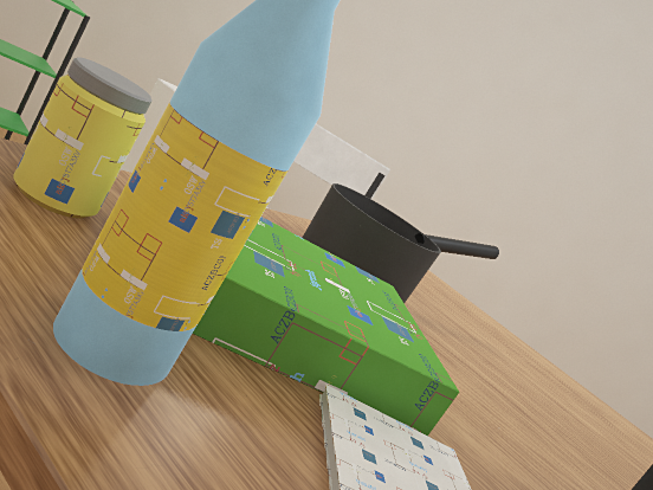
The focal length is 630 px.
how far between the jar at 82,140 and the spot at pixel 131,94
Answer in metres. 0.053 m
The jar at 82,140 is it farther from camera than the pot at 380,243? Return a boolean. False
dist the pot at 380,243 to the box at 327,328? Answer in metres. 0.305 m
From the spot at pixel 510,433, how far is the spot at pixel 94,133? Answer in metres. 0.495 m
